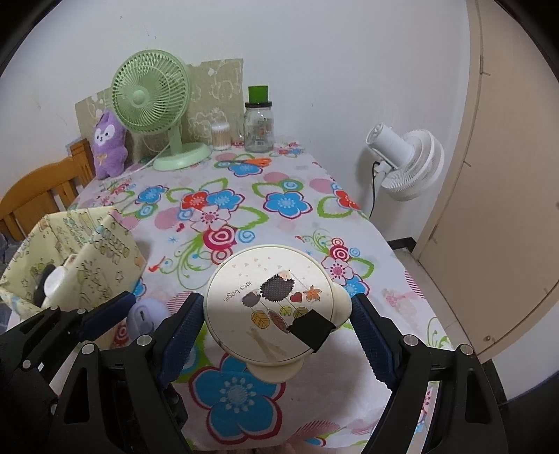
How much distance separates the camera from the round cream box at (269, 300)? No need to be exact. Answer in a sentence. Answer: The estimated depth of the round cream box at (269, 300) from the camera is 11 centimetres.
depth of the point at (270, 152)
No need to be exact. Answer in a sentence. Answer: The camera sees the point at (270, 152) at a depth of 56 centimetres.
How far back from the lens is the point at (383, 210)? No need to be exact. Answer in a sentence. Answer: Along the camera's viewing axis, the point at (383, 210) is 100 centimetres out.
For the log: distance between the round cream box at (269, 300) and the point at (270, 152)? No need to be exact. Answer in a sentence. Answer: A straight line from the round cream box at (269, 300) to the point at (270, 152) would be 52 centimetres long.
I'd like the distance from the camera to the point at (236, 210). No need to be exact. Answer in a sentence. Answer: Along the camera's viewing axis, the point at (236, 210) is 35 centimetres out.
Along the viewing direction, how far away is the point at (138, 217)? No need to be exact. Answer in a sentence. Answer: The depth of the point at (138, 217) is 34 centimetres.
